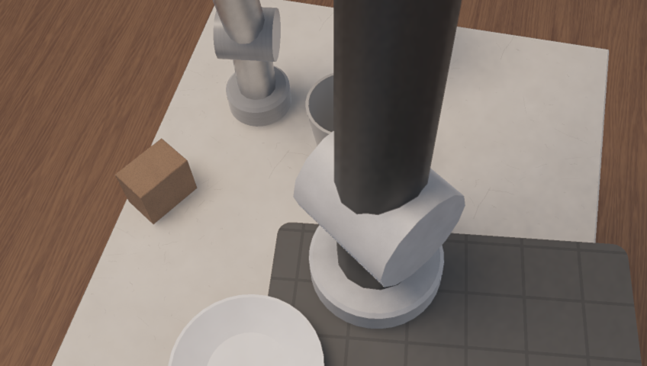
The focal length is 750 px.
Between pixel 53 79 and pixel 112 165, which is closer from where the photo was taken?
pixel 112 165

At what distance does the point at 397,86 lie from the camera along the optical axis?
489mm

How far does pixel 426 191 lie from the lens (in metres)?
0.625

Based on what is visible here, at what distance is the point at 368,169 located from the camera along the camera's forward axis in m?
0.574

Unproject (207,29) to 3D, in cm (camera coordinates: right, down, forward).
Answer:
(-15.4, -20.5, 100.1)

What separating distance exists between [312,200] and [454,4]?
0.859 feet

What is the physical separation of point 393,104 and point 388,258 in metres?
0.163

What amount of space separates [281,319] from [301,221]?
0.126 m

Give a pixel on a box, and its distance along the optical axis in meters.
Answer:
(156,181), 0.804 meters

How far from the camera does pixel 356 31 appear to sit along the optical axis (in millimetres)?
462

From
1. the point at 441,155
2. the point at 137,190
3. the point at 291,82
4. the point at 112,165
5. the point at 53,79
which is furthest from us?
the point at 53,79

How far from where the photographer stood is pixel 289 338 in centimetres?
75.3

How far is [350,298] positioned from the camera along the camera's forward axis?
0.746m

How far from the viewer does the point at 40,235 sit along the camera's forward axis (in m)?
1.676

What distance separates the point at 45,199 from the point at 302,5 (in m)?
0.978

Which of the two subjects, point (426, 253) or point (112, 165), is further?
point (112, 165)

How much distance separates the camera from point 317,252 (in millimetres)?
775

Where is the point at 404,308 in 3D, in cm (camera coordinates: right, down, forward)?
(8.0, 12.4, 73.9)
